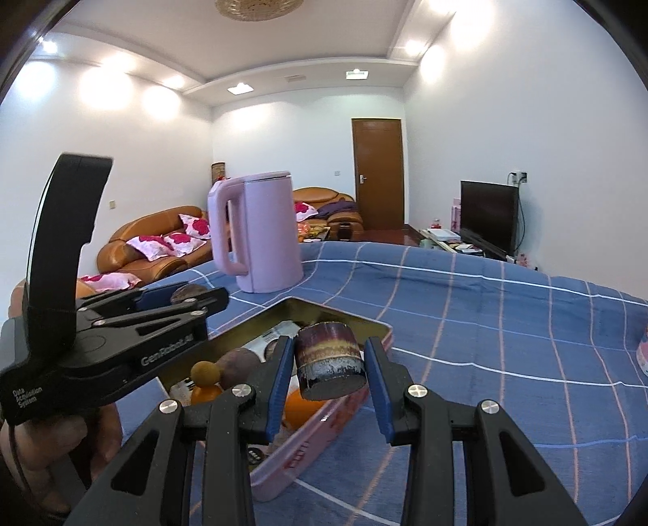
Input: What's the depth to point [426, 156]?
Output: 115.4 inches
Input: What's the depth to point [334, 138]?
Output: 149.0 inches
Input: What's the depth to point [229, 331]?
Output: 9.9 inches
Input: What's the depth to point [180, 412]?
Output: 2.4 inches
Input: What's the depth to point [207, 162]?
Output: 147.3 inches
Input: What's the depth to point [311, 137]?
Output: 149.1 inches
